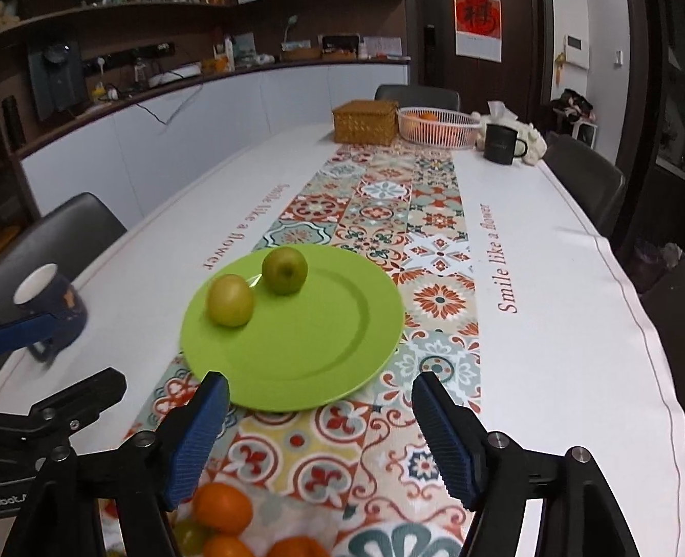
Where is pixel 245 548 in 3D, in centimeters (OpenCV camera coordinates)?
(-5.6, 16.5, 13.4)

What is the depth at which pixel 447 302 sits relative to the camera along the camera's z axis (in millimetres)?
329

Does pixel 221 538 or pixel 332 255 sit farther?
pixel 332 255

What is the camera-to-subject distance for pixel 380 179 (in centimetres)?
59.7

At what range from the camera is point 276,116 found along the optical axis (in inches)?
72.15

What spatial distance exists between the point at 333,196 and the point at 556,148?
2.287 ft

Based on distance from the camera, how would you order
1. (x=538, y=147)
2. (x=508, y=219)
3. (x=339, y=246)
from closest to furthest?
(x=339, y=246) < (x=508, y=219) < (x=538, y=147)

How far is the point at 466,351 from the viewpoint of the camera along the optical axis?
0.279m

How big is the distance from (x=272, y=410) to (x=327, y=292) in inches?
5.94

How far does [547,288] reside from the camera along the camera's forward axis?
0.344 meters

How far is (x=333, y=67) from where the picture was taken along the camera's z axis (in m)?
1.570

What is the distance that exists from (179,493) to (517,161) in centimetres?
94.8

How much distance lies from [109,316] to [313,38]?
2.135 m

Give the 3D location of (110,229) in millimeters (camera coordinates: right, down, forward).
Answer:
(-450, -100, 490)

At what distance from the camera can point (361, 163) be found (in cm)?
68.1

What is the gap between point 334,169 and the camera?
647 mm

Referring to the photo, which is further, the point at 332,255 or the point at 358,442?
the point at 332,255

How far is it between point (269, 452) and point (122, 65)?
177.8cm

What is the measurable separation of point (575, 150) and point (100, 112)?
144.3 centimetres

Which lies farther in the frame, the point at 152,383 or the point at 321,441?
the point at 152,383

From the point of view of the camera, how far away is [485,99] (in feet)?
6.020

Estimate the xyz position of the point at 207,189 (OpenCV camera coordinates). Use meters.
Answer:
(-0.286, -0.192, 0.612)

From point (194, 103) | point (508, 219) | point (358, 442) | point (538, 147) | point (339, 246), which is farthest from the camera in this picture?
point (194, 103)
